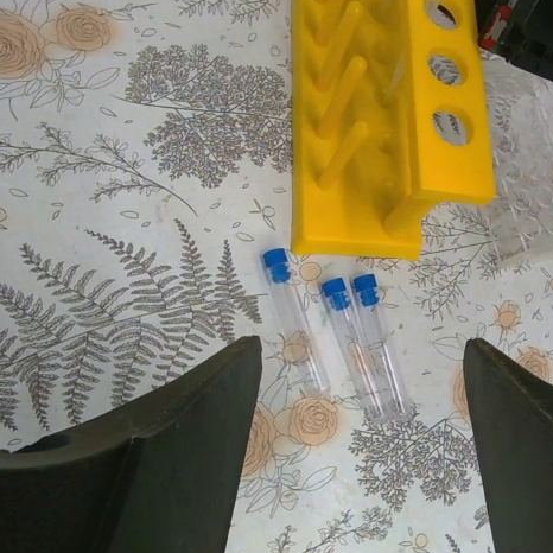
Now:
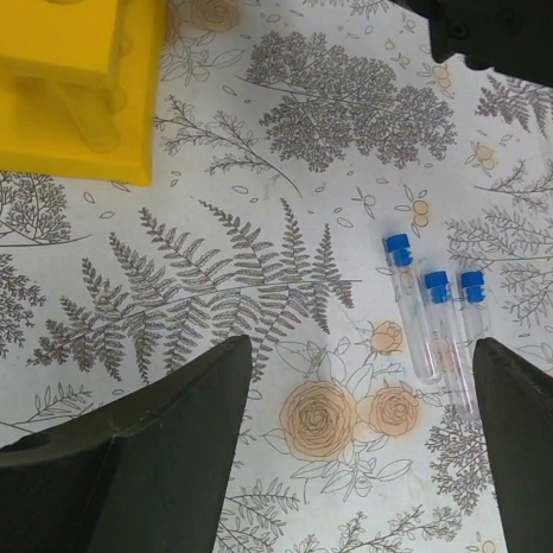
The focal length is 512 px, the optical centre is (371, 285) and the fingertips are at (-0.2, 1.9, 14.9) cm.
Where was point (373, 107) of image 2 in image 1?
[263, 116]
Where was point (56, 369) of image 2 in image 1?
out of view
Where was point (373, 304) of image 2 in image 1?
[282, 316]
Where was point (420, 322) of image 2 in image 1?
[332, 327]
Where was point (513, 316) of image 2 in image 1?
[424, 310]
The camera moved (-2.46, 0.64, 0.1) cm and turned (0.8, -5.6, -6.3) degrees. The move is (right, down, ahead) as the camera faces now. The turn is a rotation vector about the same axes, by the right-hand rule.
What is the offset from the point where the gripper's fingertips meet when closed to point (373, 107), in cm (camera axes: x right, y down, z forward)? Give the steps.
Same point in image 1: (263, 116)
Lens distortion: small
Corrected for the turn = (263, 116) rotated by (-0.8, 5.6, 6.3) degrees = (333, 118)
Parallax in x = 333 - 373 = -40 px
Pixels from centre = 333 - 371 = -38 px
Depth = (focal length * move right - pixels from centre * move ahead) / parallax = (512 * (-2.46) - (-38) * 0.1) / (-40) = (-1259.52 - (-3.8)) / (-40) = -1255.72 / (-40) = 31.4 cm
Right of the camera = (x - centre x) * depth / focal length = (373 - 371) * 31.4 / 512 = 0.1 cm
Down from the camera = (y - centre y) * depth / focal length = (107 - 285) * 31.4 / 512 = -10.9 cm
Offset = (right, down, depth) - fingertips = (0.1, -10.9, 31.4) - (-0.2, 1.9, 14.9) = (0.3, -12.8, 16.5) cm
If I closed now, would that point be between the fingertips? no
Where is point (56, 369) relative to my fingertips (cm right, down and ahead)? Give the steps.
Same point in image 1: out of view, so can't triangulate
Estimated depth: about 23.4 cm
Right of the camera: about -14.6 cm
Down from the camera: about 3.9 cm
Offset = (right, down, depth) - fingertips = (-14.6, 3.9, 23.4) - (-0.2, 1.9, 14.9) = (-14.4, 2.0, 8.5) cm
If I closed now, would that point be between the fingertips? no
